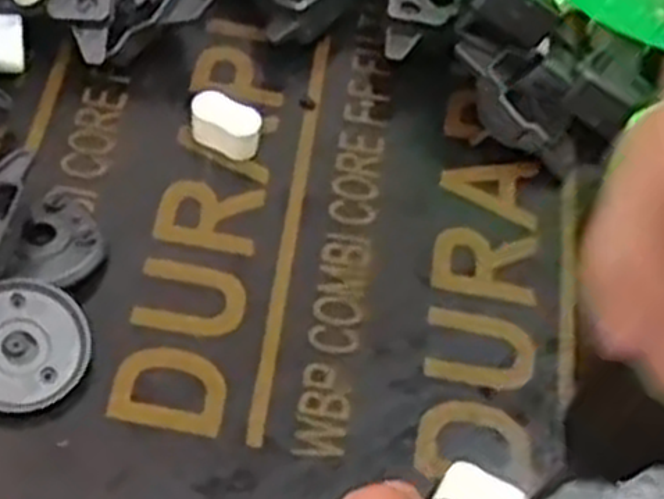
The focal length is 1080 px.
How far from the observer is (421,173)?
0.400 m

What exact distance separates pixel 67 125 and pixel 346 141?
10.4cm

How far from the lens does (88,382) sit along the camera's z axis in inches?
13.31

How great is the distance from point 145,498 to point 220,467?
0.082ft

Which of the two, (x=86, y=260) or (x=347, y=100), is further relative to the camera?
(x=347, y=100)

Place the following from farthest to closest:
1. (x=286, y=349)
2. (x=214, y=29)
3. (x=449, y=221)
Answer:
(x=214, y=29)
(x=449, y=221)
(x=286, y=349)

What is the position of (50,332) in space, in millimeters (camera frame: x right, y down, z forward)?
(-90, 27, 339)

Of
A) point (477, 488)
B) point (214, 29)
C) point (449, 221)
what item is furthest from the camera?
point (214, 29)

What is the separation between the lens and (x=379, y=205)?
0.391 m

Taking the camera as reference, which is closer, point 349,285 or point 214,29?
point 349,285

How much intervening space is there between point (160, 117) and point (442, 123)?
4.22 inches

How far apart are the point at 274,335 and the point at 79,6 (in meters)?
0.143

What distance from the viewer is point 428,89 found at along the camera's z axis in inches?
16.55

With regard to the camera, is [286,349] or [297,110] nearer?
[286,349]

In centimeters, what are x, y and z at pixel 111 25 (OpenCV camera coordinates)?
(-8.1, -8.2, 39.7)

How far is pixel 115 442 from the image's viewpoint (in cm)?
32.7

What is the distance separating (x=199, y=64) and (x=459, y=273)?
131mm

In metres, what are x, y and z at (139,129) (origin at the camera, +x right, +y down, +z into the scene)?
(-0.071, -0.044, 0.399)

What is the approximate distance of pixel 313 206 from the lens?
1.279ft

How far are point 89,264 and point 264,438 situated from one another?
0.085m

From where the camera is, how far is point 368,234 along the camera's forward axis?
0.383 metres

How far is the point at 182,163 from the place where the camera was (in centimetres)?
39.6

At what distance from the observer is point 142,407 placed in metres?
0.336
